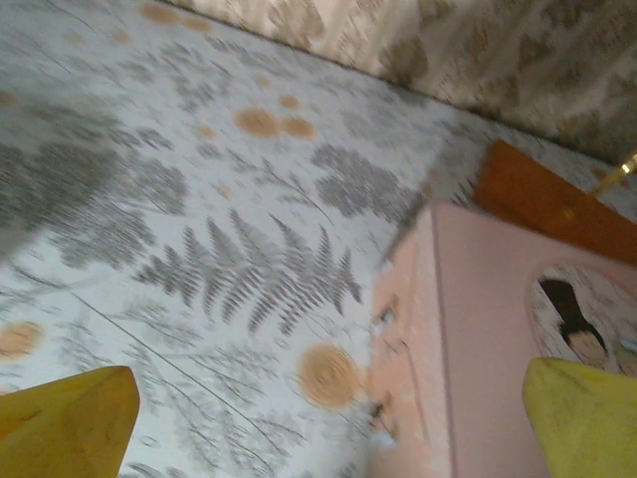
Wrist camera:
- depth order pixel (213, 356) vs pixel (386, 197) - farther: pixel (386, 197)
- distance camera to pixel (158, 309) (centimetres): 23.7
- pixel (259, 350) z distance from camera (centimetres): 24.3
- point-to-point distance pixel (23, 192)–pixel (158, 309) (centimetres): 12.0
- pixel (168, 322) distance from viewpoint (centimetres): 23.5
